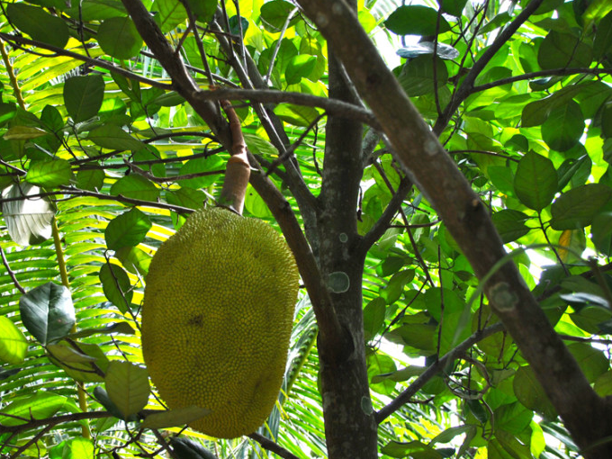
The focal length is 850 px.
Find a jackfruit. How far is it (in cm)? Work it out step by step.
Pixel: (220, 319)
Endpoints: (216, 436), (223, 210)
Size in the image = sqrt((223 - 216)**2 + (436 - 210)**2) = 226 px
Physical size ~ 34.1 cm
Distance from the camera = focal length * physical size / size in the image = 850 * 34.1 / 226 = 128.3 cm
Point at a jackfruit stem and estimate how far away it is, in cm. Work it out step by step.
Pixel: (235, 165)
Endpoints: (229, 103), (238, 213)
Size in the image = sqrt((238 - 229)**2 + (213 - 103)**2) = 110 px
Physical size ~ 18.5 cm
Distance from the camera = focal length * physical size / size in the image = 850 * 18.5 / 110 = 143.0 cm
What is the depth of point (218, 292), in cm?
126.1
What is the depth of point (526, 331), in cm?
86.6
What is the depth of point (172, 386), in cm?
125.4
